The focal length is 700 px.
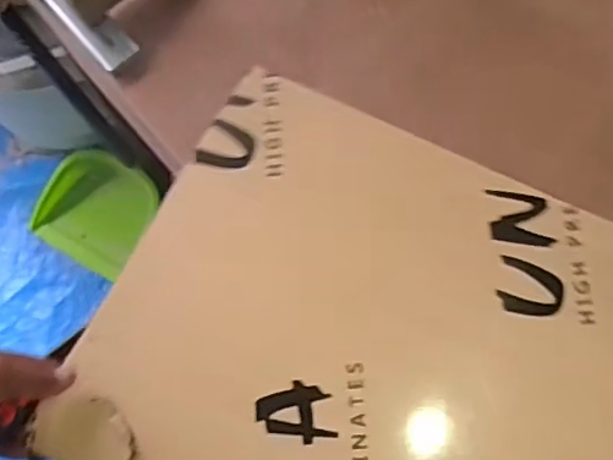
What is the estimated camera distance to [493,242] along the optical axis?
594 mm

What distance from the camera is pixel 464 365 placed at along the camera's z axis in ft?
1.829

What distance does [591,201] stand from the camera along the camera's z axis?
2.001 feet

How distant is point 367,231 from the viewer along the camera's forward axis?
60.9cm

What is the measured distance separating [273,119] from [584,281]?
308 millimetres

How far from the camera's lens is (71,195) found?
4.951 ft

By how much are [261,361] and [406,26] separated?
1.181ft

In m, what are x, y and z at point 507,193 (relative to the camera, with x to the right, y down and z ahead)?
(0.177, -0.031, 0.608)

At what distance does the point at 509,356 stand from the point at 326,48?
1.148 ft

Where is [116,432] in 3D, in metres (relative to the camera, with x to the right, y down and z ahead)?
(-0.146, 0.159, 0.553)

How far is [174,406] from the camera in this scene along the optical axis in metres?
0.560

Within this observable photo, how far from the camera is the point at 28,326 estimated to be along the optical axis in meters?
1.428

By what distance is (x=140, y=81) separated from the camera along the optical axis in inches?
28.82

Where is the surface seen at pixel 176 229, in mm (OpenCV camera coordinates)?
(-106, 1, 606)

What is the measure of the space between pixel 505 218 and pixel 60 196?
1.119m

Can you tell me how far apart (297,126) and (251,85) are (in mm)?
58

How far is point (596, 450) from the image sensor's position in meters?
0.522

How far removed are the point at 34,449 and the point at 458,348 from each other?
1.133 feet
